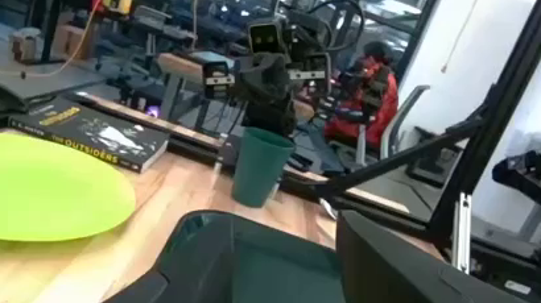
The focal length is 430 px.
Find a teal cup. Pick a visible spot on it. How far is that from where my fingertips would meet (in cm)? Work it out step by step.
Where the fingertips would meet: at (283, 231), depth ≈ 11.0 cm
Teal cup: at (264, 146), depth ≈ 62.6 cm
Forward = object depth − fingertip depth = 62.6 − 11.0 = 51.6 cm
Right of the fingertips ≈ 2.0 cm
Down from the fingertips ≈ -3.4 cm
Distance = √(forward² + right² + down²) = √(51.6² + 2.0² + (-3.4)²) = 51.8 cm
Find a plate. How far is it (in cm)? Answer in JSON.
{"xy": [0, 186], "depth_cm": 47.2}
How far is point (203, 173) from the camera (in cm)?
72.9
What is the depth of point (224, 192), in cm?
67.7
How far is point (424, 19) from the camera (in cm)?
452.9
